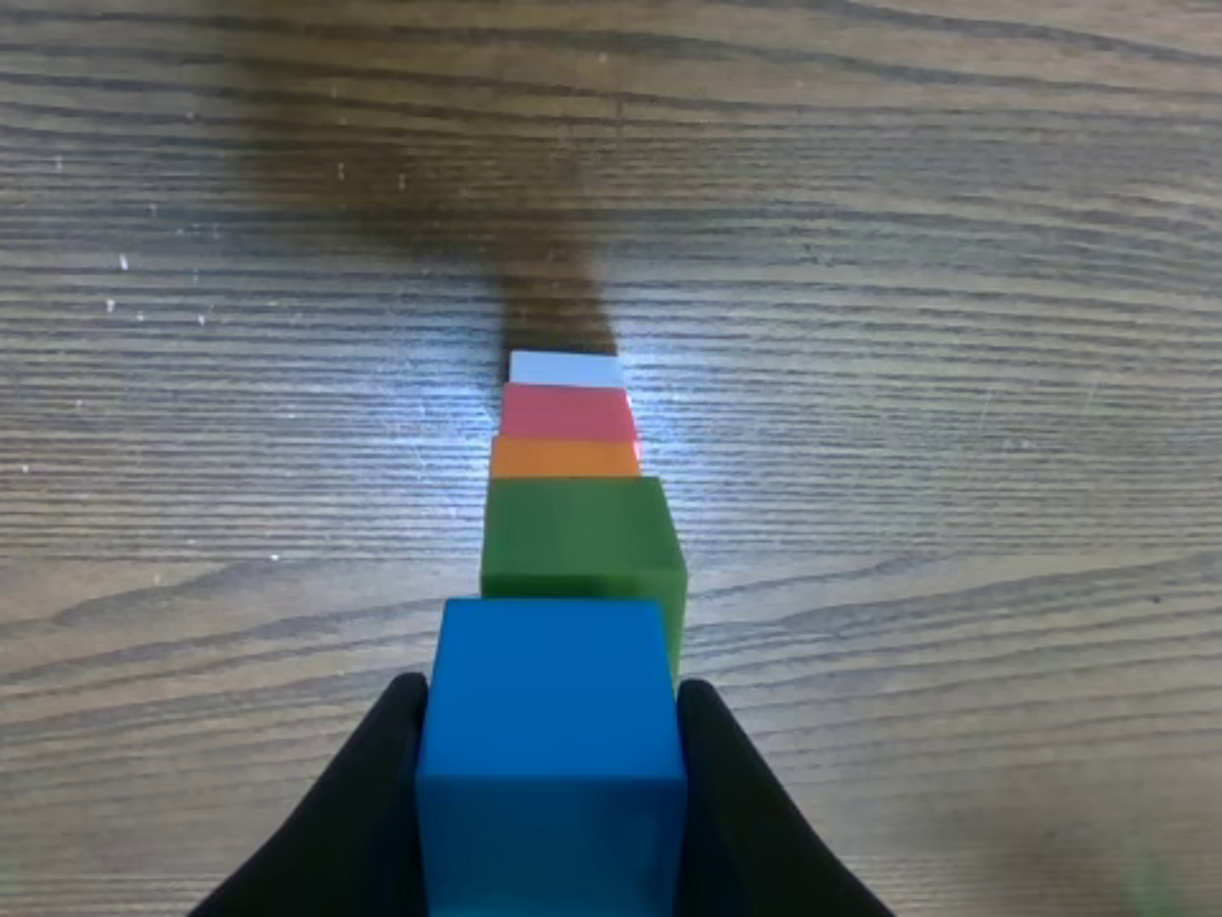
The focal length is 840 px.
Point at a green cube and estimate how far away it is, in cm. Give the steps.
Pixel: (581, 543)
Edge pixels: (482, 562), (685, 575)
Apparent size = √((685 − 482)² + (575 − 562)²) = 203 px
True size ≈ 2.7 cm
Distance from the camera = focal length × true size ÷ apparent size = 840 × 2.7 ÷ 203 = 11.2 cm
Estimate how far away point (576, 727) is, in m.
0.08
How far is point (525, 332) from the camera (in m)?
0.20
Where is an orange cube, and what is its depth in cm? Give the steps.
Pixel: (525, 457)
Edge pixels: (492, 457), (635, 457)
Apparent size = 635 − 492 = 143 px
True size ≈ 2.4 cm
Distance from the camera = focal length × true size ÷ apparent size = 840 × 2.4 ÷ 143 = 14.1 cm
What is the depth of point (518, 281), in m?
0.19
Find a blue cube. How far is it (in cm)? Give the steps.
Pixel: (553, 767)
Edge pixels: (421, 757), (681, 757)
Apparent size = 681 − 421 = 260 px
True size ≈ 2.5 cm
Distance from the camera = focal length × true size ÷ apparent size = 840 × 2.5 ÷ 260 = 8.1 cm
